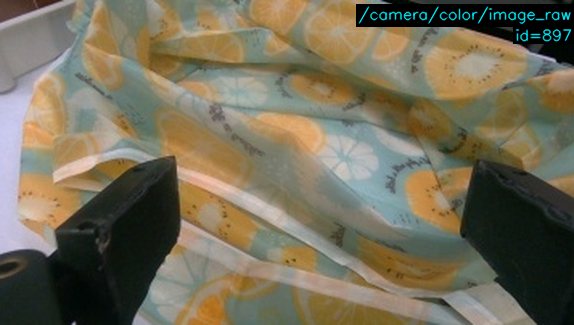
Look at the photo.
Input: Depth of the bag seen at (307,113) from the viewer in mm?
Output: 246
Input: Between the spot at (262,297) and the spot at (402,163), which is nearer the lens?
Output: spot at (262,297)
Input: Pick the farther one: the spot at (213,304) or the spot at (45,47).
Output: spot at (45,47)
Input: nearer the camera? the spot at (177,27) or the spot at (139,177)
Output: spot at (139,177)
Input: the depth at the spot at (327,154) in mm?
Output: 223
